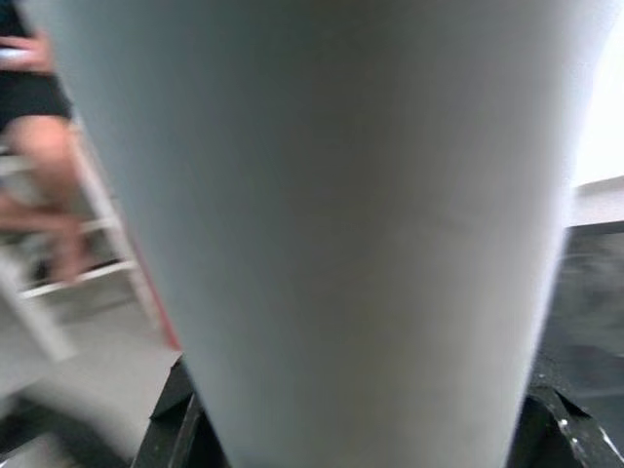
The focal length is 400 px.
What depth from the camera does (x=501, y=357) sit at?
0.197ft

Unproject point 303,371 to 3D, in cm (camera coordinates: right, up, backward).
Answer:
(-0.1, -2.1, -5.7)

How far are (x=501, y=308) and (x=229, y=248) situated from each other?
0.038 m

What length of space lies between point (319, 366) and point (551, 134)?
42 millimetres

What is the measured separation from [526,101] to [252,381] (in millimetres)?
53

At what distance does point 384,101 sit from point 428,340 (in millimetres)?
32

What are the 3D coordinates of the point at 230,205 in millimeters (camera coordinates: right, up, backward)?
(-9, 3, -46)

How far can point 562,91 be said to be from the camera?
0.045 meters

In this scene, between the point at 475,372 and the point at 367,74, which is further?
the point at 475,372

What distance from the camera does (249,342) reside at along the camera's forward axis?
0.187 ft

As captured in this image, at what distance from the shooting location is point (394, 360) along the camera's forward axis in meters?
0.055

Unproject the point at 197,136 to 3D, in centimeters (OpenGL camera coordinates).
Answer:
(-1.2, 1.0, -4.3)

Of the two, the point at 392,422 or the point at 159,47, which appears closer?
the point at 159,47

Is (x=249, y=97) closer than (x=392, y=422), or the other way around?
(x=249, y=97)

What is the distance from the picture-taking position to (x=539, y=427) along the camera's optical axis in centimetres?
6.4

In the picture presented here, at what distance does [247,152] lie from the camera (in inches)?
1.69

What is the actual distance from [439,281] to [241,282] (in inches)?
0.99

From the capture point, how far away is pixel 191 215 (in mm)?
49

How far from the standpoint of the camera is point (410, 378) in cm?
5.7

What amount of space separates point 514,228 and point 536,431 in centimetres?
3.8

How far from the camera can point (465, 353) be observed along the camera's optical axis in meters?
0.057
